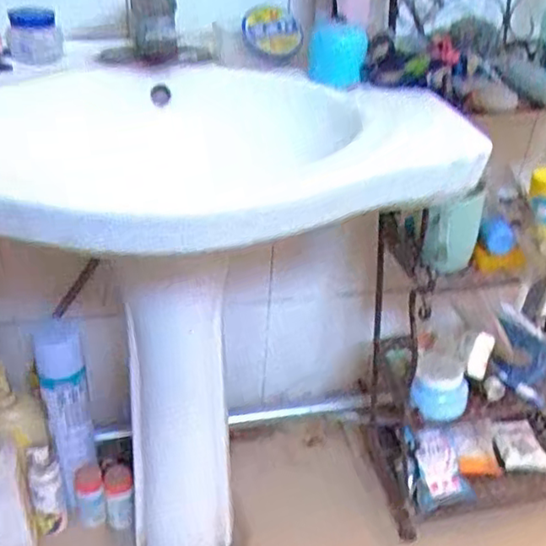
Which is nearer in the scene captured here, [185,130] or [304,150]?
[185,130]

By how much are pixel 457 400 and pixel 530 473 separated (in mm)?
264

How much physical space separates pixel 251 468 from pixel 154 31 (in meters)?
0.703

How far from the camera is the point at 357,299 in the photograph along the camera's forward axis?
110.2cm

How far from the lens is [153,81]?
2.360 ft

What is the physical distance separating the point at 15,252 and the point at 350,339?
0.587 meters

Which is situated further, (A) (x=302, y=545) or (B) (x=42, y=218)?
(A) (x=302, y=545)

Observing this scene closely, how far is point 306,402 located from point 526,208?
0.565 m

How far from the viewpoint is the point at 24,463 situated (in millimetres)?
901

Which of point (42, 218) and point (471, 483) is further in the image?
point (471, 483)

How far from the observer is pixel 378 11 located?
777 millimetres

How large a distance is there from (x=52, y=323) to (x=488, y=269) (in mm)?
616

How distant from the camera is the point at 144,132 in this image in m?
0.818

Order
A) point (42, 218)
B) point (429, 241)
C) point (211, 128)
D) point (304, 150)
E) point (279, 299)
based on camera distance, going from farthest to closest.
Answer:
point (279, 299)
point (304, 150)
point (211, 128)
point (429, 241)
point (42, 218)

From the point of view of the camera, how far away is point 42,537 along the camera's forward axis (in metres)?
0.966

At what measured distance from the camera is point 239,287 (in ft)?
3.358

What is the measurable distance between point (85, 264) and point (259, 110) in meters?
0.312

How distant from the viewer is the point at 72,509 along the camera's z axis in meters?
0.978

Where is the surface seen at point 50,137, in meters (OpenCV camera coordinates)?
(-0.279, -0.169, 0.805)

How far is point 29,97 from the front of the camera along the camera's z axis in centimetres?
68.8

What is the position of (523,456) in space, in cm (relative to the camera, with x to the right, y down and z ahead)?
(41.2, 30.2, 106.0)

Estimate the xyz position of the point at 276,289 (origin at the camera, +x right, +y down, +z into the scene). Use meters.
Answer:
(0.005, 0.026, 1.050)

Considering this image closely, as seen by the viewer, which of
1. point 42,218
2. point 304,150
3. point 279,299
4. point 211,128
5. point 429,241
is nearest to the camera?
point 42,218
